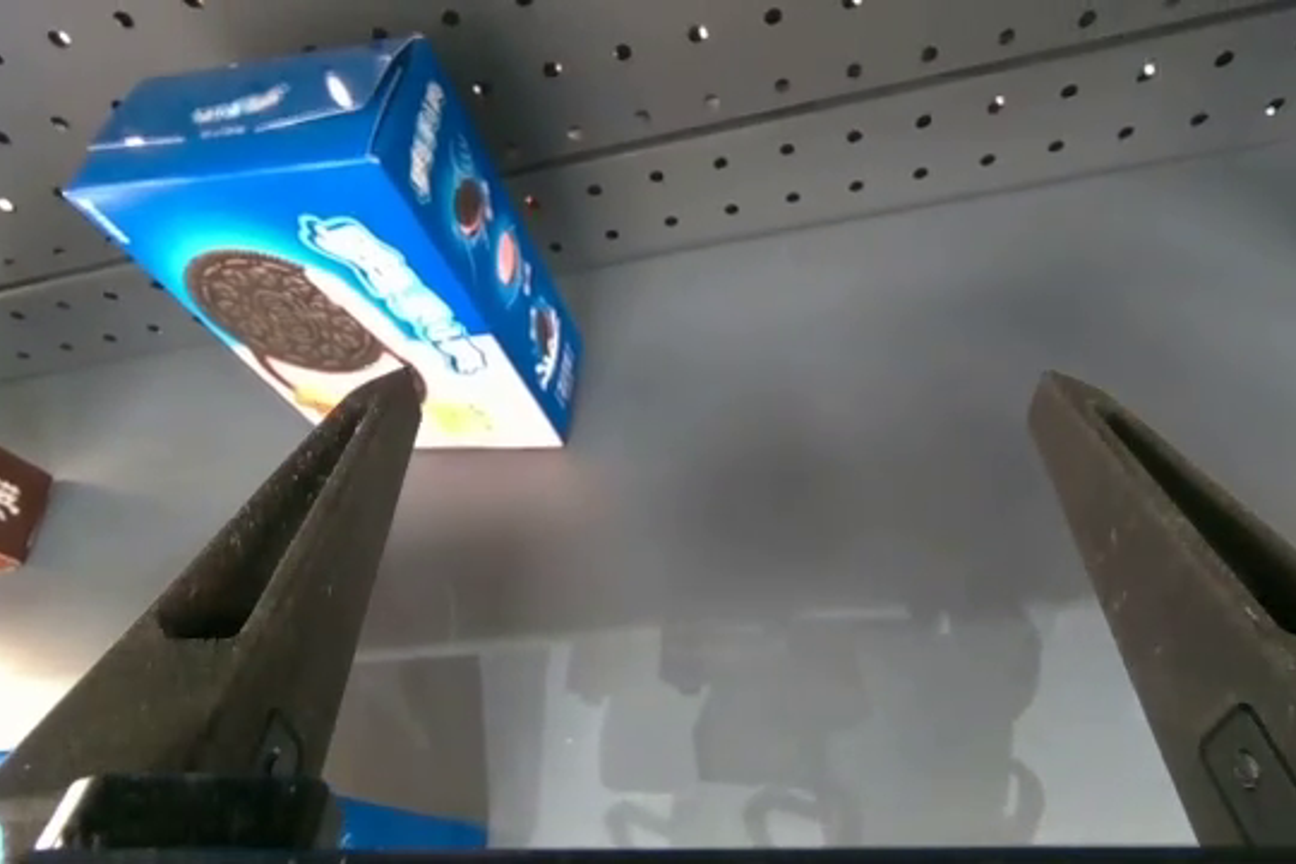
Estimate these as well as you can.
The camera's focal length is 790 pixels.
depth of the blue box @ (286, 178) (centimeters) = 19
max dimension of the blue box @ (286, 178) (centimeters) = 15
